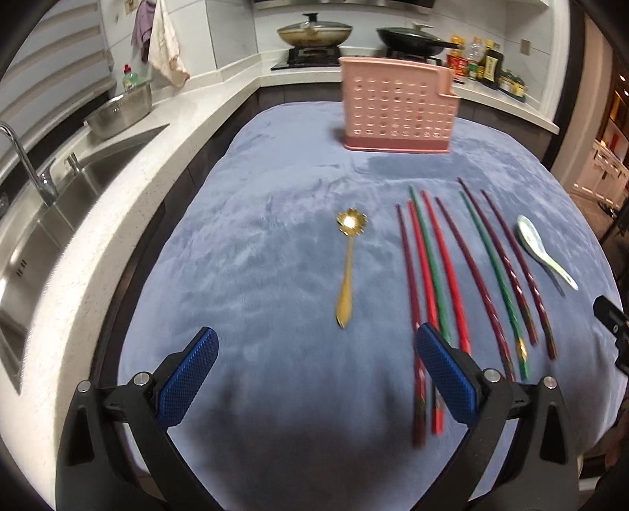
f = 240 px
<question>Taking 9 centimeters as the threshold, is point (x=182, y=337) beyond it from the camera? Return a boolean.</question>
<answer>true</answer>
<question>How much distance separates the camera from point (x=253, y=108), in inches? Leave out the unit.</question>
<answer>25.6</answer>
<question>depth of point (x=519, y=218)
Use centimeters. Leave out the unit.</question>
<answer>21.9</answer>
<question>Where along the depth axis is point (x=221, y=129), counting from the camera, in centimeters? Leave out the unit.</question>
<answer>45.0</answer>
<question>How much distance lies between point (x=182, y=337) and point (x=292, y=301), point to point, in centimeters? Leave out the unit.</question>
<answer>10.3</answer>
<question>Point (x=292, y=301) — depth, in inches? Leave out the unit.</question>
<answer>7.7</answer>
